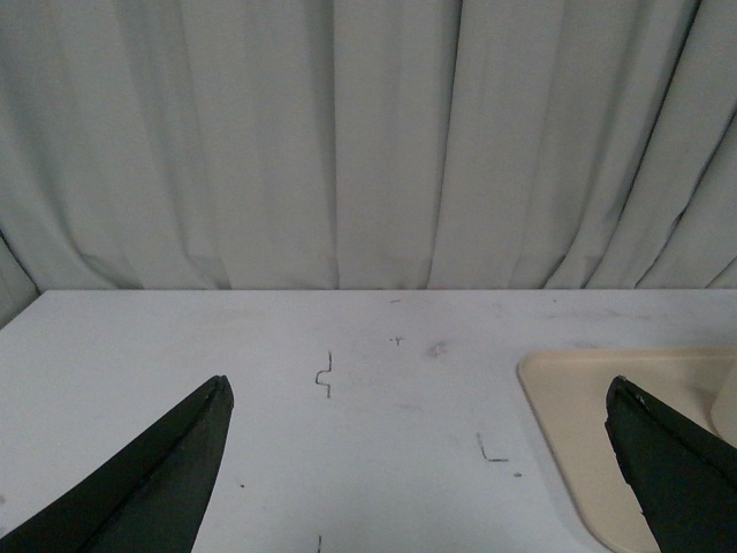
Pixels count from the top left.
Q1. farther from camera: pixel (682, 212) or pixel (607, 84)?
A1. pixel (682, 212)

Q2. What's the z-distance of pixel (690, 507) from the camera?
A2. 7.8 cm

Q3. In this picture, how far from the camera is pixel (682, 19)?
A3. 44.0 cm

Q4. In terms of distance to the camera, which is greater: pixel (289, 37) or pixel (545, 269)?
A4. pixel (545, 269)

